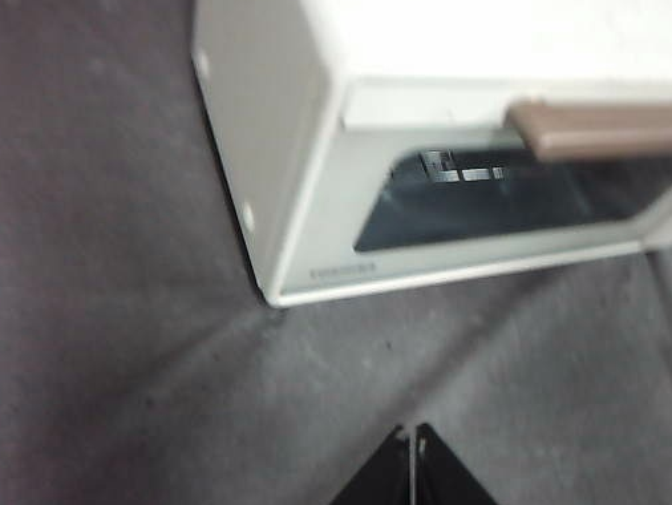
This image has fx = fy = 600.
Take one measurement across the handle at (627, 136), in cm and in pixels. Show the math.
True size: about 2.4 cm
Opposite edges: (627, 105), (627, 156)
Apparent size = 156 - 105 = 51 px
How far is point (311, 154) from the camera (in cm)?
24.8
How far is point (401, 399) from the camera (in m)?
0.381
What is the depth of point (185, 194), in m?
0.405
